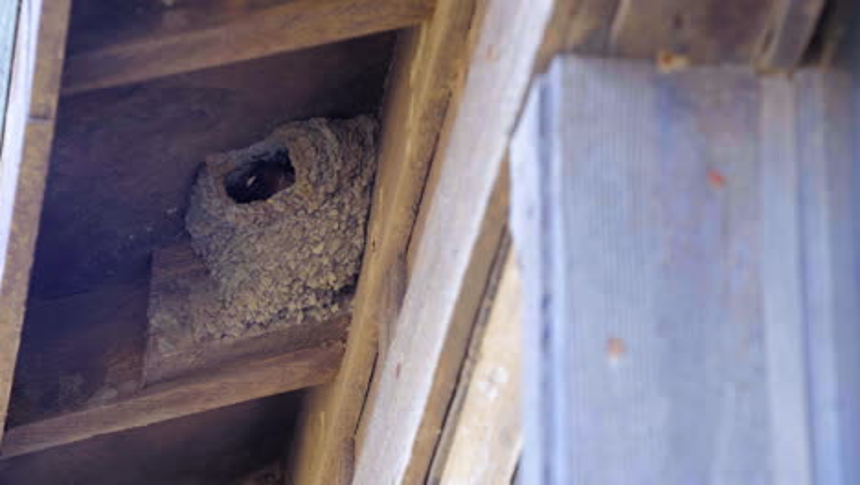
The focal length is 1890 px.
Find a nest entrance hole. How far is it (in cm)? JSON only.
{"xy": [261, 177], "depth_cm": 127.8}
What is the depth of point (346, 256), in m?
1.19
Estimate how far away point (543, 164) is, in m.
0.73
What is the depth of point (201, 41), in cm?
93.4
